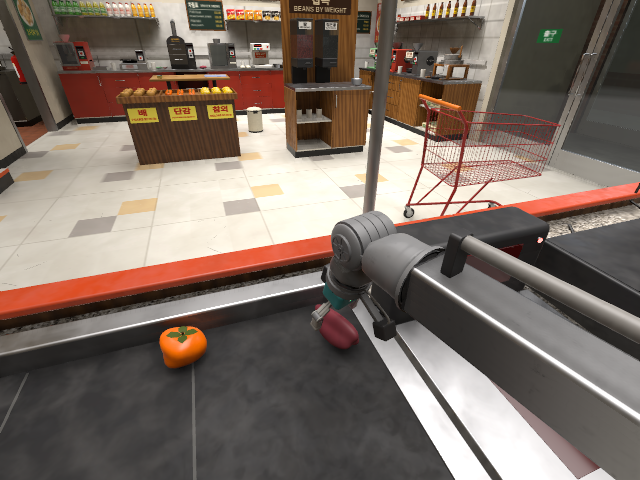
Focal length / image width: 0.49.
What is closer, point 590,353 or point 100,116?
point 590,353

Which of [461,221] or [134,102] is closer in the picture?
[461,221]

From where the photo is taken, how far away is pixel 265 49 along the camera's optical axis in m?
6.33

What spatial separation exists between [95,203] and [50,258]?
0.93 m

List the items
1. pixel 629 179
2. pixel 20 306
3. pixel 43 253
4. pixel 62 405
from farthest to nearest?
1. pixel 629 179
2. pixel 43 253
3. pixel 20 306
4. pixel 62 405

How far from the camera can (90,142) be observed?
4.85 m

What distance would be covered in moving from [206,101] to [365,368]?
4.12m

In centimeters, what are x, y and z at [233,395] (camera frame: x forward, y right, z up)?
(48.8, -13.1, -23.6)

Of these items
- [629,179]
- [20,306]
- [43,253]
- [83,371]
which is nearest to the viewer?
[83,371]

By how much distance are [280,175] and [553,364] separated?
3.68 m

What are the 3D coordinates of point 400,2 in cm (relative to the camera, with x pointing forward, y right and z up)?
(630.4, 157.6, 465.0)

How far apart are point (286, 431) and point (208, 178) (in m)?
3.57

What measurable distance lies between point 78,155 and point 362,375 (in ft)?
17.10

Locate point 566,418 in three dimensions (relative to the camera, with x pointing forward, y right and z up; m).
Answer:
(0.236, 0.181, -0.131)

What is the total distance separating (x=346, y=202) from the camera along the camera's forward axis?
3.15 meters

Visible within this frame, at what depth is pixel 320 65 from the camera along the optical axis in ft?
13.27

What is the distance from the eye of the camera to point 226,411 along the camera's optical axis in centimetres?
46.7

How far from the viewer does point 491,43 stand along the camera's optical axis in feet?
14.94

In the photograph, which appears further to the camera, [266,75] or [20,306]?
[266,75]

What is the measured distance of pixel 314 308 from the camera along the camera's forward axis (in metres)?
0.65

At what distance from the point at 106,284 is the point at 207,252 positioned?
1778mm

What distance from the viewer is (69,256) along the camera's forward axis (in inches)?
91.68

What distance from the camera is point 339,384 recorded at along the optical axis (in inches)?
19.91
